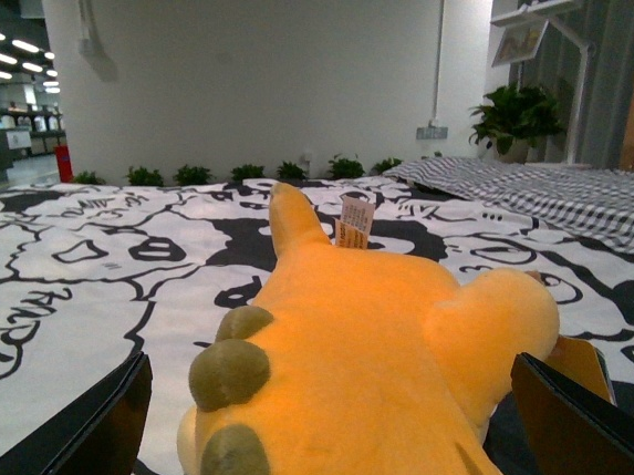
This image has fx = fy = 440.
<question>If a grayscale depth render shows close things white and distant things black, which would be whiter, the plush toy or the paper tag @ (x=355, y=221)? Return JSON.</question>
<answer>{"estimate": "the plush toy"}</answer>
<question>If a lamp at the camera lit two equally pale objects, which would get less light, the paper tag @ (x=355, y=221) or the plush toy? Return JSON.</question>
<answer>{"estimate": "the paper tag"}</answer>
